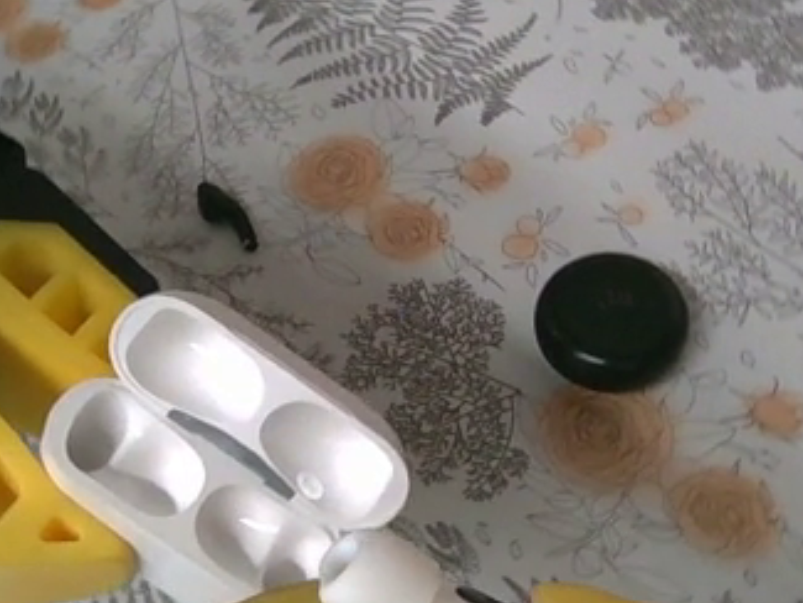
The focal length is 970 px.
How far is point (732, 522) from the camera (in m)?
0.28
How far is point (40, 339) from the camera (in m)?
0.18
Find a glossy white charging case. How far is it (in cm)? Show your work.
Position in the image: (221, 455)
Opposite edges: (146, 569), (299, 359)
Size in the image = √((299 - 146)² + (569 - 359)²) = 260 px
True size ≈ 4.6 cm
Depth = focal length · true size / size in the image = 970 · 4.6 / 260 = 17.2 cm
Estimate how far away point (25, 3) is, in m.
0.47
